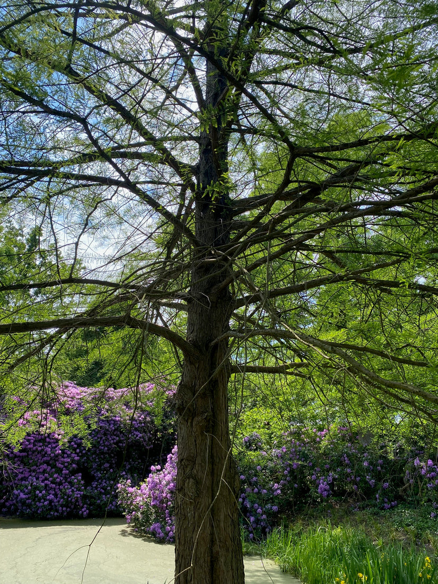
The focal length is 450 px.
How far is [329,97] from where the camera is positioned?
2.27 meters

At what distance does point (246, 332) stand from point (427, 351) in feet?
5.42

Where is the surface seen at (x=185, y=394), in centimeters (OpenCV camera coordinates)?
(-24, 71, 316)

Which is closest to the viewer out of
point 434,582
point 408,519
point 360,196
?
point 360,196

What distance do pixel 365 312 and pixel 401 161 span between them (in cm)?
203

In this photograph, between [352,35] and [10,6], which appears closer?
[10,6]

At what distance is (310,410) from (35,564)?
407 cm

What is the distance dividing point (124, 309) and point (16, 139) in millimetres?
1181

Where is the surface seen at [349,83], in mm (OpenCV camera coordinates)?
(659, -1056, 2305)

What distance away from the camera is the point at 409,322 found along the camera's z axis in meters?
3.58

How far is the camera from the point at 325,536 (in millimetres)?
5430

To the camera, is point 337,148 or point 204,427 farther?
point 204,427

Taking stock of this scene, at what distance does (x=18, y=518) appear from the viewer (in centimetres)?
843

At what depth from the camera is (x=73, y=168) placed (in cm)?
314

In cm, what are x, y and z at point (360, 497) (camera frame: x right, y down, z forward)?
(234, 340, 752)

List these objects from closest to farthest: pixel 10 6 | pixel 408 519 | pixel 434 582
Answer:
pixel 10 6
pixel 434 582
pixel 408 519

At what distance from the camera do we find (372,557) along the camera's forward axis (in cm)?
446

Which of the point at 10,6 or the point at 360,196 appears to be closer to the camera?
the point at 10,6

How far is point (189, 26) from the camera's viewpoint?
192cm

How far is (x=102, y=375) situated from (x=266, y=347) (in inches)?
79.8

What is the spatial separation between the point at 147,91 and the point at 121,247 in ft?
3.96

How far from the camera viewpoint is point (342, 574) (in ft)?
13.9

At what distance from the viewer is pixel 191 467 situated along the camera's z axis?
118 inches
